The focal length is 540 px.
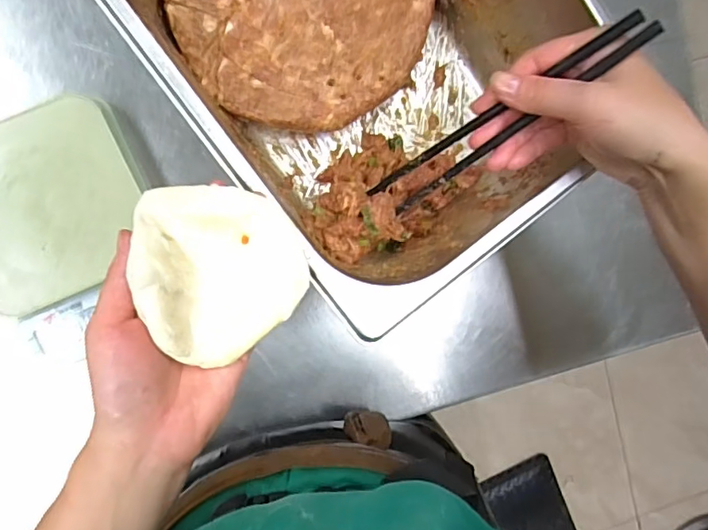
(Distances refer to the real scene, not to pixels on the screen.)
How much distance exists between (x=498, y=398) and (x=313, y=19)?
1252 millimetres

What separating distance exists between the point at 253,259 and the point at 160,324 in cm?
6.4

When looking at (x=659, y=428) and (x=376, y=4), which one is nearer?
(x=376, y=4)

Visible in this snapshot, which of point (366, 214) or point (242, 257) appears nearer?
point (242, 257)

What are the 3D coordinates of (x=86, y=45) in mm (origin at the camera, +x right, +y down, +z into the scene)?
(-220, -181, 447)

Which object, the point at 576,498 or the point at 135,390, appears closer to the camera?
the point at 135,390

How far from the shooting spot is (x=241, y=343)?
12.18 inches

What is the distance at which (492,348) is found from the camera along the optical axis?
51.4 cm

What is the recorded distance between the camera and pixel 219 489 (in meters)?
0.363

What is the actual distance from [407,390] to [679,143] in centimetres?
31.2

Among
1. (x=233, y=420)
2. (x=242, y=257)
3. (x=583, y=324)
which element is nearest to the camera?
(x=242, y=257)

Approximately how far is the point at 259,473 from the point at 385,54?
33.7 centimetres

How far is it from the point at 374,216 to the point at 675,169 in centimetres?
17.8

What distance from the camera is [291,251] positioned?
1.049 ft

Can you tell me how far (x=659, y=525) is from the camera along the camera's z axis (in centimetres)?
154.8

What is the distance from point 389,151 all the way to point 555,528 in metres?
1.426

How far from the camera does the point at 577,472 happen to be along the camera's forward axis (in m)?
1.569

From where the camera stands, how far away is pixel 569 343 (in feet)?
1.752

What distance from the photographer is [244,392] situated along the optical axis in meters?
0.483

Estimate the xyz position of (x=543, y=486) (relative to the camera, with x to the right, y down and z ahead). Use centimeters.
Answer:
(51.8, 60.8, 148.8)

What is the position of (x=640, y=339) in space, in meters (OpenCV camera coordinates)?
(0.287, 0.074, 0.543)

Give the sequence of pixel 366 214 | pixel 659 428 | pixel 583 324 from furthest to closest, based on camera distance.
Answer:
pixel 659 428 → pixel 583 324 → pixel 366 214

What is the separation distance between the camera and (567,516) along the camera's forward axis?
4.936 feet
